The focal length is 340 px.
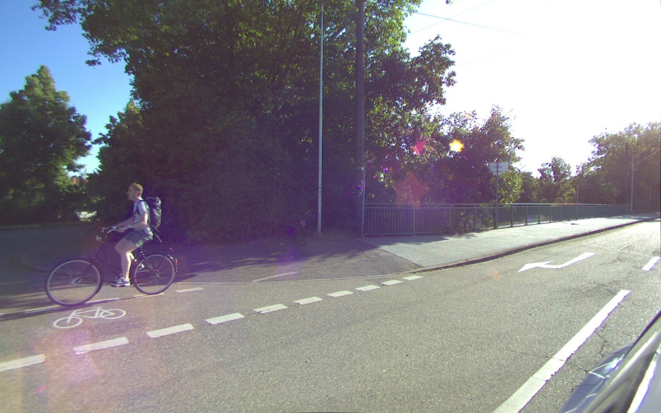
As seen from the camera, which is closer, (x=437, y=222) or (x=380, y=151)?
(x=437, y=222)

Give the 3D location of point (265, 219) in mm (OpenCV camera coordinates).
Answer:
(-2166, 578, 12142)

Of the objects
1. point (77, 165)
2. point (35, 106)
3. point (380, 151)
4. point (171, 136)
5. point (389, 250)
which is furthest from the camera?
point (77, 165)

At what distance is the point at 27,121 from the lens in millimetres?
25888

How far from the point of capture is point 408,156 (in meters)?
15.3

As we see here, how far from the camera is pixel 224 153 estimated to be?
12034 millimetres

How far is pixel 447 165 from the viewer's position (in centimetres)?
1939

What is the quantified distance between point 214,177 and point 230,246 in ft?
8.11

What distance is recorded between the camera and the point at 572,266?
8.25 metres

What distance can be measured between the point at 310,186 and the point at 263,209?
293 centimetres

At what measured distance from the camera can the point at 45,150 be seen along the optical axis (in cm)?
2566

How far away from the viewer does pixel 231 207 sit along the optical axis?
38.2 ft

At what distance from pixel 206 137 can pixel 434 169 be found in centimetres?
1010

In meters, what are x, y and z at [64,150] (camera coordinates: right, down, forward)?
(-22.05, -4.21, 28.84)

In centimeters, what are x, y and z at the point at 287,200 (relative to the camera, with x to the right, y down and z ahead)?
(-153, -9, 1346)

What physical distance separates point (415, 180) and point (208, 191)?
8.19 m

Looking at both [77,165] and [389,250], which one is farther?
[77,165]

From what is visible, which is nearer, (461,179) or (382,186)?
(382,186)

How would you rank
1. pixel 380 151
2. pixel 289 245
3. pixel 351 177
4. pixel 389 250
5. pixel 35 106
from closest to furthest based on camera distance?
pixel 389 250 < pixel 289 245 < pixel 351 177 < pixel 380 151 < pixel 35 106

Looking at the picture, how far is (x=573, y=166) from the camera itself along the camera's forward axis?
78.0 m

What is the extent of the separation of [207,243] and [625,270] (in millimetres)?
11796

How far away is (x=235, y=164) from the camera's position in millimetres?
11858

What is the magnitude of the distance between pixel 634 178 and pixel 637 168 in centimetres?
203
